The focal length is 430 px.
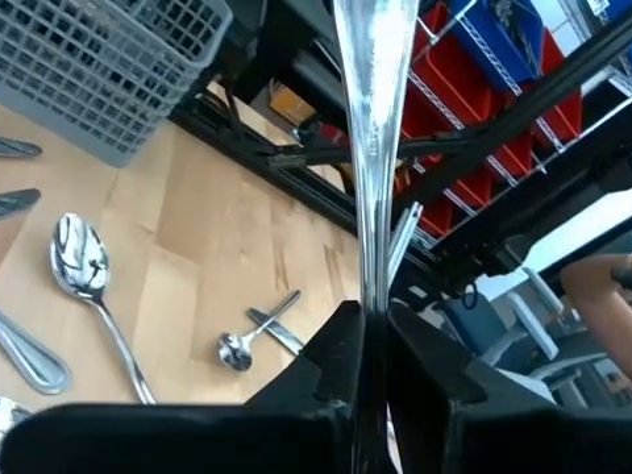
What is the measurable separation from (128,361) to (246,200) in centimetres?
27.2

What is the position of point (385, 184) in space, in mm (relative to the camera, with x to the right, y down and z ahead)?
(16, -12, 100)

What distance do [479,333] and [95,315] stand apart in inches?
53.77

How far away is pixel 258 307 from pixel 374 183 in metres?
0.343

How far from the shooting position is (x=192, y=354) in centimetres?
33.8

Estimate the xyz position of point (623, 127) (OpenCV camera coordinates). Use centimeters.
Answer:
(178.2, -63.7, 242.2)

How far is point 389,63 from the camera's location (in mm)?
100

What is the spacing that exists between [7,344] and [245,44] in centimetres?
35.5

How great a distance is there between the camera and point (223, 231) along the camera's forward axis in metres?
0.460

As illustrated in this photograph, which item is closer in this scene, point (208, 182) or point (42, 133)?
point (42, 133)

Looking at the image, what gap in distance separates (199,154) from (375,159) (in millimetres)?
449

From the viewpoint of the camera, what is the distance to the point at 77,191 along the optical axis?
0.355 m

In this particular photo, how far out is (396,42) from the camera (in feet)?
0.329

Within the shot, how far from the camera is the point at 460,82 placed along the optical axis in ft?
7.264

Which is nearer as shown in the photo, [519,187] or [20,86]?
[20,86]

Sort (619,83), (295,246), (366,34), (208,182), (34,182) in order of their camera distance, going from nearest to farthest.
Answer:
(366,34)
(34,182)
(208,182)
(295,246)
(619,83)

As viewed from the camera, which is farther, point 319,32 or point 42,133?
point 319,32

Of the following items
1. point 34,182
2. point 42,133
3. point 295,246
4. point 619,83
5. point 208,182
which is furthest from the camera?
point 619,83

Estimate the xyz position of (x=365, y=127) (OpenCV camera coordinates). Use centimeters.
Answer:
(1.2, -2.6, 10.1)

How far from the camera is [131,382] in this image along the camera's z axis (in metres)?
0.290

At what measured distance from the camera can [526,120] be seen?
56.6 cm

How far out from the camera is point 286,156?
573 mm

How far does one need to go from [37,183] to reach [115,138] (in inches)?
3.11
